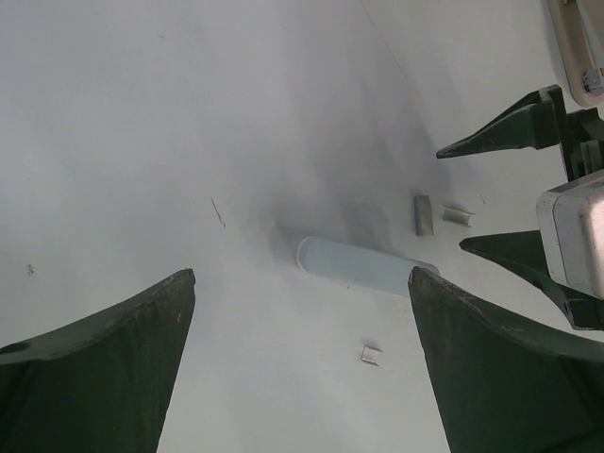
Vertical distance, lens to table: 29.7 cm.
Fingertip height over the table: 15.0 cm.
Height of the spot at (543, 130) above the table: 13.2 cm.
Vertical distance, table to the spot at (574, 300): 12.8 cm.
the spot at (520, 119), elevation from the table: 12.5 cm.
